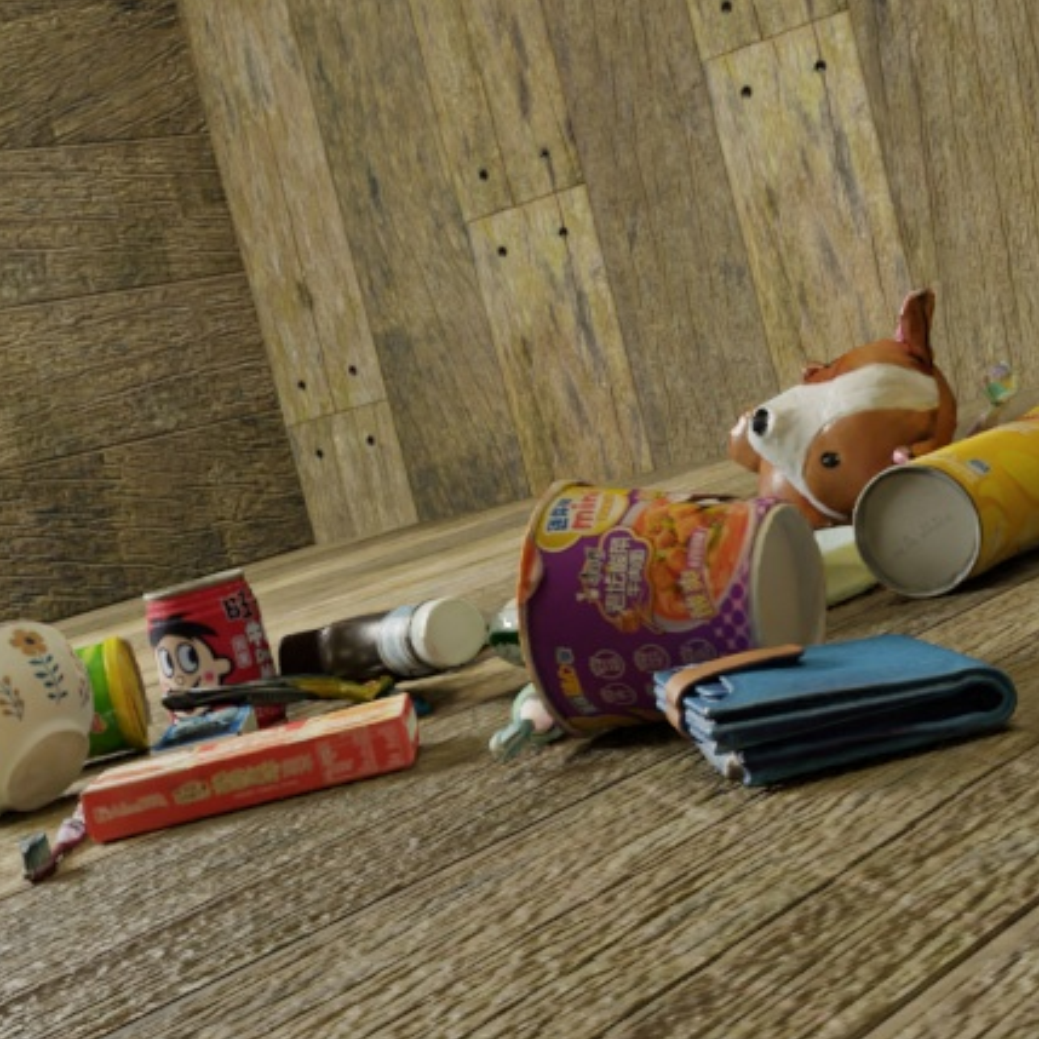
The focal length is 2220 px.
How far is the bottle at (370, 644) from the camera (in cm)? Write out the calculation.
Edges: (279, 669), (488, 626)
Physical size ≈ 11.8 cm
Size in the image = √((488 − 279)² + (669 − 626)²) = 213 px
Depth = focal length × physical size / size in the image = 2220 × 11.8 / 213 = 123.0 cm
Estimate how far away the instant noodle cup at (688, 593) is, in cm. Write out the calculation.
Edges: (515, 603), (825, 603)
Physical size ≈ 12.7 cm
Size in the image = 825 − 515 = 310 px
Depth = focal length × physical size / size in the image = 2220 × 12.7 / 310 = 90.9 cm
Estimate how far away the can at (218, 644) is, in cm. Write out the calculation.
Edges: (148, 649), (264, 623)
Physical size ≈ 6.9 cm
Size in the image = √((264 − 148)² + (649 − 623)²) = 119 px
Depth = focal length × physical size / size in the image = 2220 × 6.9 / 119 = 128.7 cm
